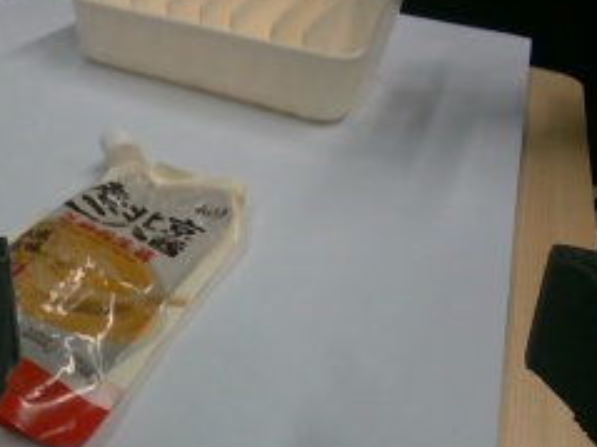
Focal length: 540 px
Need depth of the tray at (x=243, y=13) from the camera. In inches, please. The camera is 14.1 inches from the tray at (x=243, y=13).
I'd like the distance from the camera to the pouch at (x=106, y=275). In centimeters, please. That's 20.5 centimeters.
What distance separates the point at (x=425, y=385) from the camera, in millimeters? 214 millimeters from the camera.
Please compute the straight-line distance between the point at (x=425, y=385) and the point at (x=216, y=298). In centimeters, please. Just about 9.1 centimeters.
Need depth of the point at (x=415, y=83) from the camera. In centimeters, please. 45.8 centimeters.
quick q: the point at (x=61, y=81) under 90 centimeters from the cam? Yes.
